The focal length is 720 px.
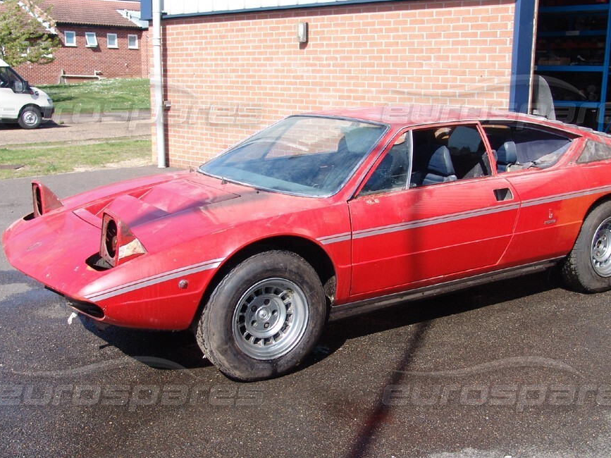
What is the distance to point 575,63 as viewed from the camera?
465 inches

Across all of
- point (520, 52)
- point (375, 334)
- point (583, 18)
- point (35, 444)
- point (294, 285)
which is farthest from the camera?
point (583, 18)

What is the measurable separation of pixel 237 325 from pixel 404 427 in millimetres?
1071

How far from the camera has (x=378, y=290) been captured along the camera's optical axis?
4.56 m

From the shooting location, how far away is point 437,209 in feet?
15.3

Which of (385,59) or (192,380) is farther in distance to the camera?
(385,59)

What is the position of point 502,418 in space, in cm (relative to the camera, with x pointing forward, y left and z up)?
(373, -103, -99)

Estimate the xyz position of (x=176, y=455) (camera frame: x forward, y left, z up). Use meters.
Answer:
(3.38, 0.60, -1.06)

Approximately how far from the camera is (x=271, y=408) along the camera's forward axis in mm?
3857

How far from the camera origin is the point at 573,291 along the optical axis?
5801mm

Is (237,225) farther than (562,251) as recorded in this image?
No

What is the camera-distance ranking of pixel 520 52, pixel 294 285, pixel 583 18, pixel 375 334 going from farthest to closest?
pixel 583 18 → pixel 520 52 → pixel 375 334 → pixel 294 285

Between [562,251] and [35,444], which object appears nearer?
[35,444]

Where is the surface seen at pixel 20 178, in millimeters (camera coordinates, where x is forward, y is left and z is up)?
(11827, 4614, 813)

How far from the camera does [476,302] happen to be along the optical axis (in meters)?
5.61

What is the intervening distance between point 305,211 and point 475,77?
5036 millimetres

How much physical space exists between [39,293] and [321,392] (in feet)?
9.57

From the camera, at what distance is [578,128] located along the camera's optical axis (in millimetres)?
5788

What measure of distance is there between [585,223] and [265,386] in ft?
9.52

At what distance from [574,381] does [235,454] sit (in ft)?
6.71

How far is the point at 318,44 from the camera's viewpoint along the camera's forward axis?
10376 millimetres

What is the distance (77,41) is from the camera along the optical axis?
4182 centimetres

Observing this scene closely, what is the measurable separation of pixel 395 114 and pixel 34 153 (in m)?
12.0
